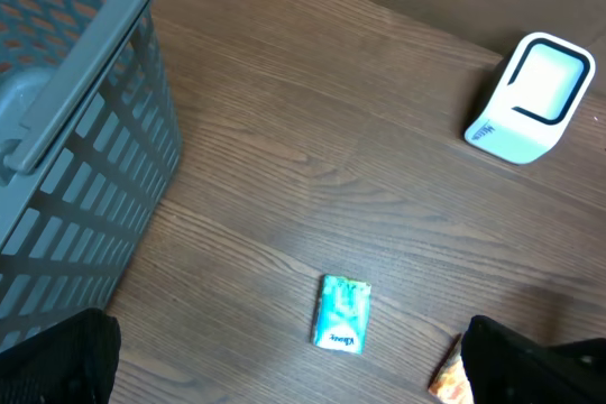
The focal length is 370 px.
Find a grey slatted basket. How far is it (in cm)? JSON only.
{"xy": [55, 138], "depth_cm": 16.1}
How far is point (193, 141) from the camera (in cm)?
45.2
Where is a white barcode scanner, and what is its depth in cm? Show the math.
Pixel: (516, 129)
Edges: (499, 79), (568, 121)
Size in the image = √((568 − 499)² + (121 − 79)²) = 81 px
True size ≈ 9.0 cm
Distance from the camera = focal length × true size ÷ size in the image = 370 × 9.0 ÷ 81 = 41.1 cm
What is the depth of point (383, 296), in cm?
41.8
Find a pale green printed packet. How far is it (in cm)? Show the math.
Pixel: (345, 304)
Edges: (337, 349), (348, 279)
Size in the image = √((348 − 337)² + (349 − 279)²) = 71 px
True size ≈ 7.3 cm
Distance from the camera = focal length × true size ÷ size in the image = 370 × 7.3 ÷ 71 = 38.0 cm
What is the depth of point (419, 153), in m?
0.462
